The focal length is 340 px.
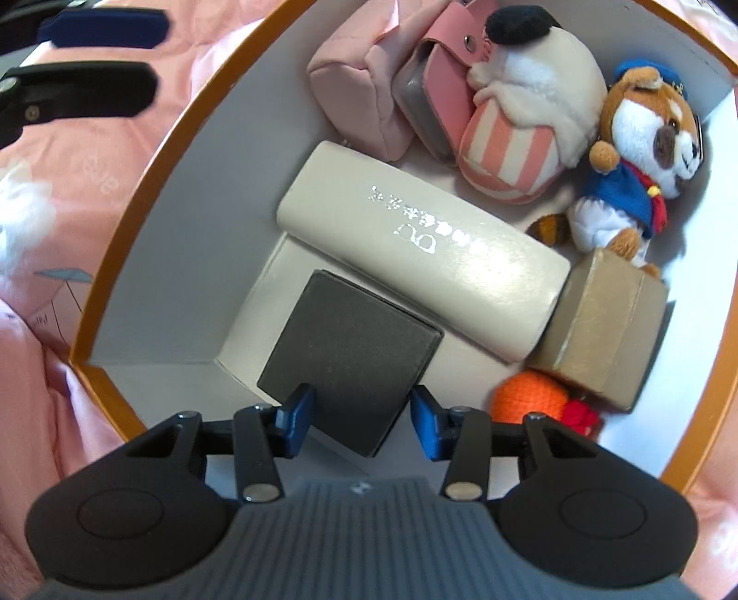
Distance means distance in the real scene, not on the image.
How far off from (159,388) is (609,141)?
26.0 centimetres

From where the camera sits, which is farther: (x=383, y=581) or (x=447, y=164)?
(x=447, y=164)

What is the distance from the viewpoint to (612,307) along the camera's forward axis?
0.12 m

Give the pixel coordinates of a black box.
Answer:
[351, 351]

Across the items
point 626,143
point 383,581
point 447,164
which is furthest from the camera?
point 447,164

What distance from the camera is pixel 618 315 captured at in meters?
0.12

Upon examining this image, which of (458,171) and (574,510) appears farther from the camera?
(458,171)

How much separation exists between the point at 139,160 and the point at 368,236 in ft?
0.77

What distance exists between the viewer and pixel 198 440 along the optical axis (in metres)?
0.07

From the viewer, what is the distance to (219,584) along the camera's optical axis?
0.03 metres

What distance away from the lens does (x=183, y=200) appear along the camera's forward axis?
0.438 feet

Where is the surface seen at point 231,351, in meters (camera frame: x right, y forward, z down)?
(-0.089, 0.223, 0.027)

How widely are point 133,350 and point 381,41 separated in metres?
0.19

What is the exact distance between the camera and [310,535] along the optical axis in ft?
0.14

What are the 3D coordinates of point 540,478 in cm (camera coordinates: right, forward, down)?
(3.5, 5.6, 3.3)

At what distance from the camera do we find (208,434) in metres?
0.08

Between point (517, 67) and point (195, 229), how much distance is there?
174mm

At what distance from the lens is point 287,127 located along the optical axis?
0.531 feet
